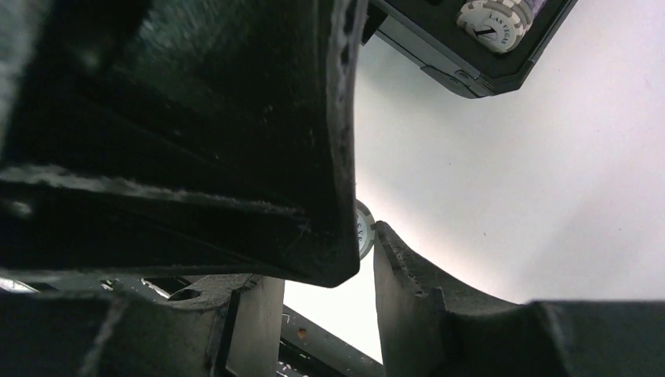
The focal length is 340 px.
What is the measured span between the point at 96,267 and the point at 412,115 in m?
0.225

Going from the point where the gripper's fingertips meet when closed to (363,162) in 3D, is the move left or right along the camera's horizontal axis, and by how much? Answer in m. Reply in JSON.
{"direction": "right", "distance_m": 0.022}

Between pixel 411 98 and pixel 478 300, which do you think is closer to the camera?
pixel 478 300

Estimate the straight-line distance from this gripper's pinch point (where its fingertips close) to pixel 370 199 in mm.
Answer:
111

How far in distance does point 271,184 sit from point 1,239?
0.135 ft

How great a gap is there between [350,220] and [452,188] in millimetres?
205

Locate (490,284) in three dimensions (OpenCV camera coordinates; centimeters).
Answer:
(12.9, 8.0, 28.1)

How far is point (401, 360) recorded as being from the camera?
0.262ft

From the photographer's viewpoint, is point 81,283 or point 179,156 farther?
point 81,283

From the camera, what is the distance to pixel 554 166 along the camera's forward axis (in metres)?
0.267

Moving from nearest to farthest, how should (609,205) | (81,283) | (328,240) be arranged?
(328,240) < (81,283) < (609,205)

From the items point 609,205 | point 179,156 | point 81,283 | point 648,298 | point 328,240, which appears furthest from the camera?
point 648,298

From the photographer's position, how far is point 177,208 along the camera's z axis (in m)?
0.065

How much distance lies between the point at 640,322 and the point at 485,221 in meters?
0.255

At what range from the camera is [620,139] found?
0.879 feet

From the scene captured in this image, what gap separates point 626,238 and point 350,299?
24.1 centimetres

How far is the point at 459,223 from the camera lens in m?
0.268

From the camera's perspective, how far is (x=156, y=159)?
2.12 inches

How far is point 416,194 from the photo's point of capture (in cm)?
25.9

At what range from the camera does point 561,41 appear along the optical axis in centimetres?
24.8

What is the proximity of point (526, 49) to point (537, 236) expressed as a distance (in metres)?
0.155

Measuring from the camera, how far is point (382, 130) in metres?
0.248

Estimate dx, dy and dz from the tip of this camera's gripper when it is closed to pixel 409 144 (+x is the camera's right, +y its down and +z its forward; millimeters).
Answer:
(57, -50, 102)

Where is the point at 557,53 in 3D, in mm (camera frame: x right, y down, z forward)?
(166, -101, 250)

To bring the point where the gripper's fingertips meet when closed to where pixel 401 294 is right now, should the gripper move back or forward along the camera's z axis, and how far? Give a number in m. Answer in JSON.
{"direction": "back", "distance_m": 0.072}

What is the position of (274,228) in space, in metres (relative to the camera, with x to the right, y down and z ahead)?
(-0.013, 0.008, 0.073)
